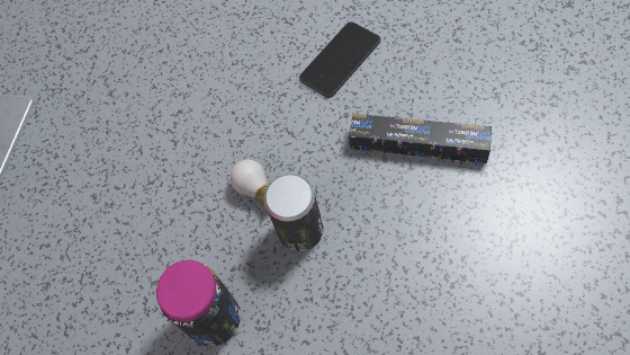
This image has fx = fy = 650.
1. At what distance from the camera does the can at column 294, row 212 appear (centimeters)? Reply in plain English.
The camera sees the can at column 294, row 212 at a depth of 82.2 cm.
2. What depth would a depth sensor at the camera report for the box at column 421, row 138 (centimeters)? Reply in plain English.
Looking through the camera, the box at column 421, row 138 is about 94.2 cm away.
3. What's the distance to the bulb at column 249, row 179 from the camera position (centimeters)? Reply in plain English.
In camera coordinates, the bulb at column 249, row 179 has a depth of 93.4 cm.
4. Estimate the camera's range to the phone at column 340, row 59. Answer in centimeters. Reply in plain English.
The scene depth at the phone at column 340, row 59 is 105.6 cm.
